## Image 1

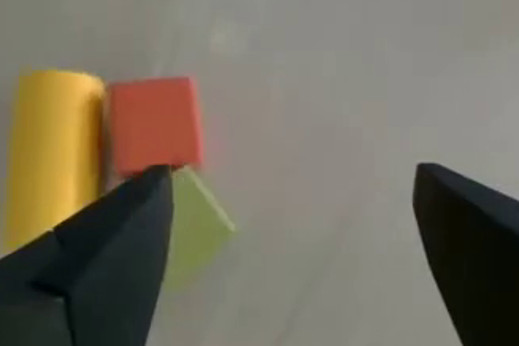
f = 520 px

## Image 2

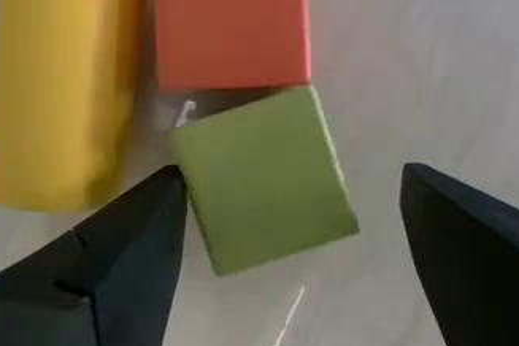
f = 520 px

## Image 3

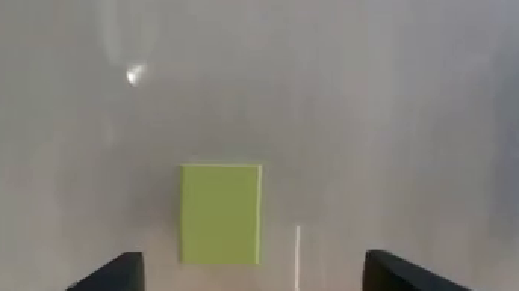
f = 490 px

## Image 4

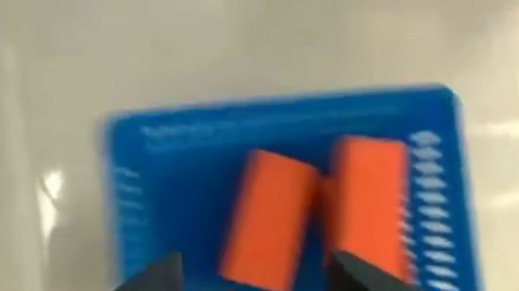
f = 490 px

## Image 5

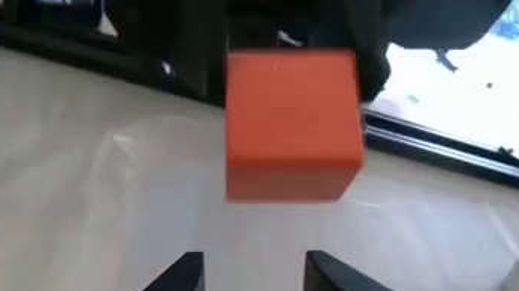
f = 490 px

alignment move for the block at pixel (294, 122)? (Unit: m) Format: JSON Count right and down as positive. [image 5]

{"right_m": 0.006, "down_m": -0.032}

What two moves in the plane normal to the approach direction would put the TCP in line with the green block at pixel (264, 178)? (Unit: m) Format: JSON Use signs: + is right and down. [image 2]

{"right_m": -0.009, "down_m": -0.009}

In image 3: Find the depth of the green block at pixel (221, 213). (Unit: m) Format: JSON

{"result_m": 0.182}

